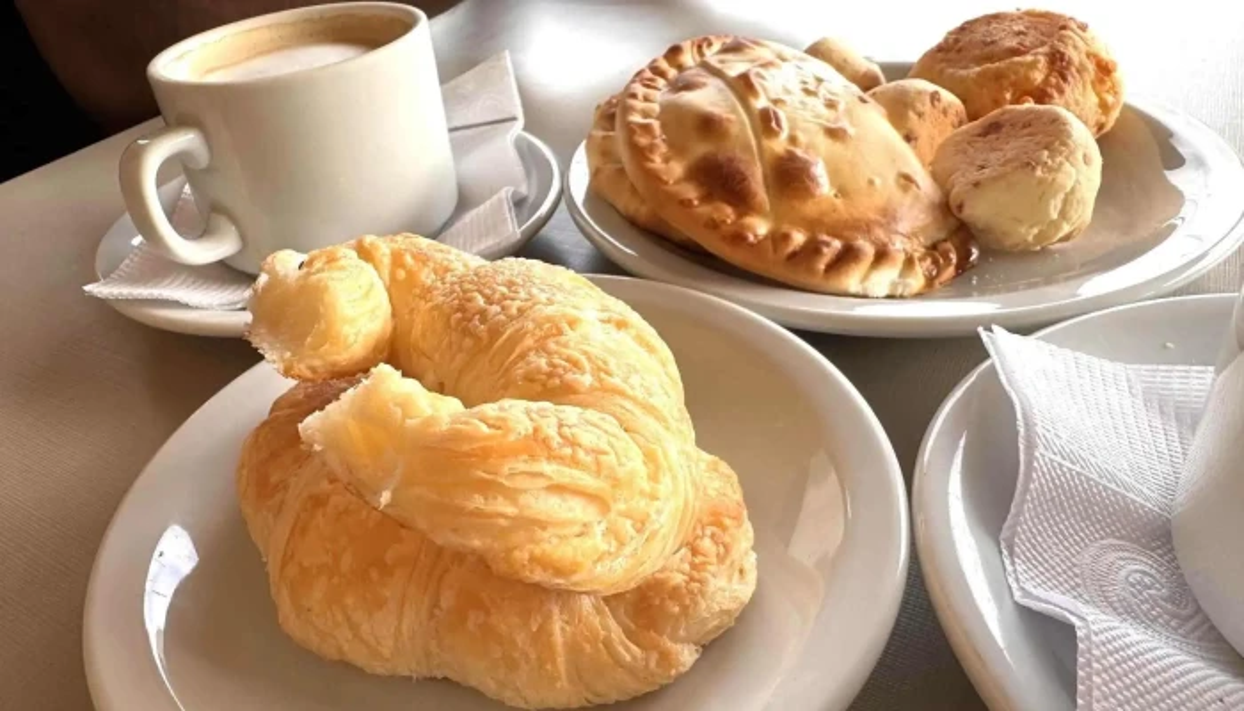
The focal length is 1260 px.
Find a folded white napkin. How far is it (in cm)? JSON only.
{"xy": [468, 226], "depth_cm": 36.9}
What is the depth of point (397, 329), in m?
0.27
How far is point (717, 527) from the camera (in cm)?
24.4
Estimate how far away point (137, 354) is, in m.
0.35
